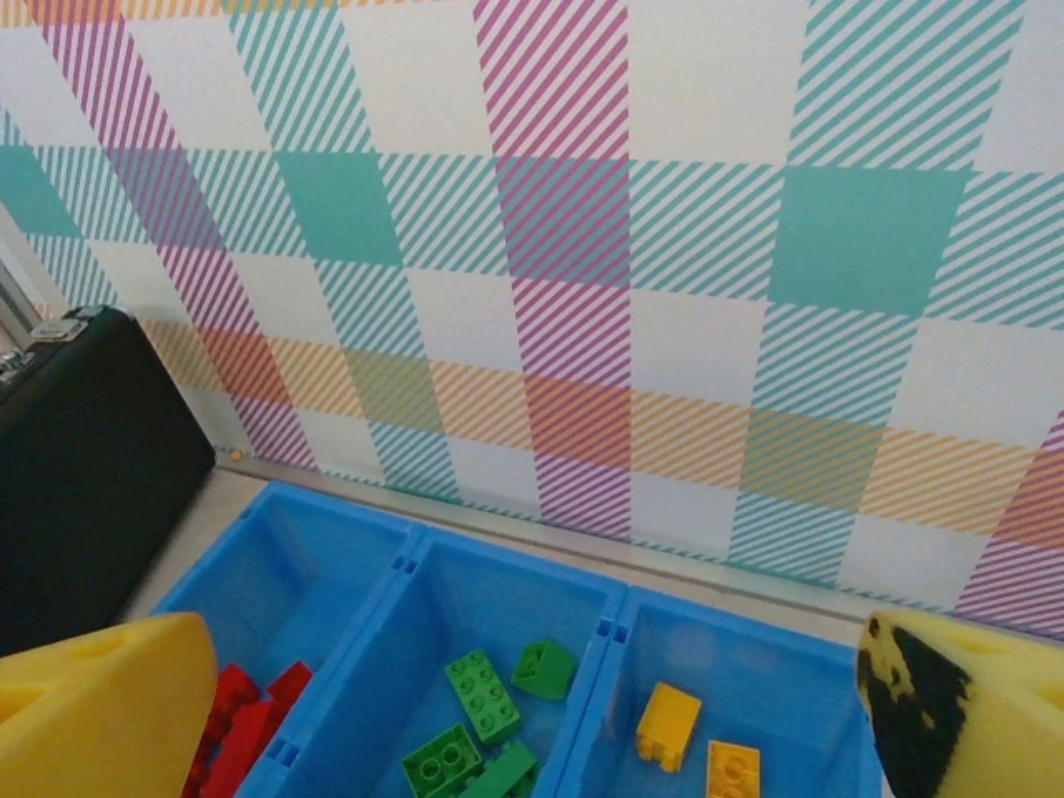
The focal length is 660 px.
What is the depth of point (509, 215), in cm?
43.7
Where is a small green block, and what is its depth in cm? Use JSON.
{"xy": [492, 714], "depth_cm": 46.4}
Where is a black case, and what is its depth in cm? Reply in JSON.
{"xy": [105, 449], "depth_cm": 55.7}
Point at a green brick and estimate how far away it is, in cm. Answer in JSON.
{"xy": [444, 763], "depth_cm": 43.8}
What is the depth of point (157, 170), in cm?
52.4
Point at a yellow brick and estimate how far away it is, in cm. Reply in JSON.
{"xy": [662, 735], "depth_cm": 43.1}
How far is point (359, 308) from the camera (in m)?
0.54
